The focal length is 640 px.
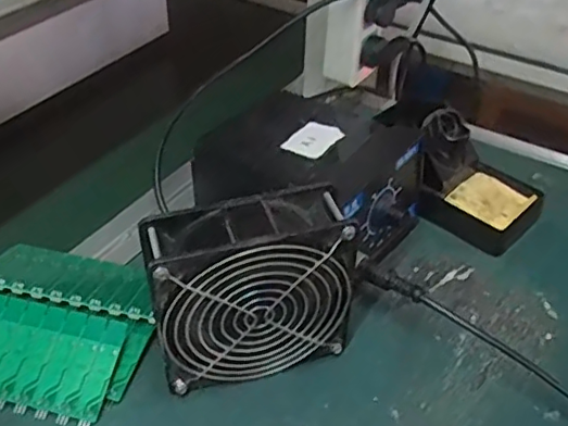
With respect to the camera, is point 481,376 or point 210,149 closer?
point 481,376

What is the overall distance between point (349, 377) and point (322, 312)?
0.055m

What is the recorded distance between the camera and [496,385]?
0.420 metres

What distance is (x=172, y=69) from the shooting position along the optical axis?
0.811 m

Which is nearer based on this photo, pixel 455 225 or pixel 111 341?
pixel 111 341

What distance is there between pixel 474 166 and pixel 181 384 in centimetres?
31.3

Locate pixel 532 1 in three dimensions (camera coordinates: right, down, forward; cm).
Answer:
(31.4, -26.7, 80.7)

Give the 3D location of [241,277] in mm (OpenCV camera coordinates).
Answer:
(-24, 36, 353)

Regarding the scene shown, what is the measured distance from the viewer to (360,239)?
18.19 inches

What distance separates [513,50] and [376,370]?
0.510 m

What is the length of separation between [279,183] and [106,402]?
18.3 cm

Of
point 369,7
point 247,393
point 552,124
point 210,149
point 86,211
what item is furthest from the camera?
point 552,124

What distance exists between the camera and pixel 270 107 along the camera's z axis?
516mm

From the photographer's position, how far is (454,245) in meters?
0.511

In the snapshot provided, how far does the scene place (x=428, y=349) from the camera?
43.8 centimetres

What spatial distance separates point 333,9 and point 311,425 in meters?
0.373

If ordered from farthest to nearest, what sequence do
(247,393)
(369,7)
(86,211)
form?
(86,211), (369,7), (247,393)

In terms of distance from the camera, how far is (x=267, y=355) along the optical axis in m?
0.401

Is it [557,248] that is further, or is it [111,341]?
[557,248]

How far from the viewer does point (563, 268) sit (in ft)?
1.643

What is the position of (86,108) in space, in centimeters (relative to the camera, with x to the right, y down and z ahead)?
(-25.6, -13.5, 81.7)

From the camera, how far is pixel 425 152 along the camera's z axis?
1.666ft

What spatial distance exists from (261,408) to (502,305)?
0.195 meters
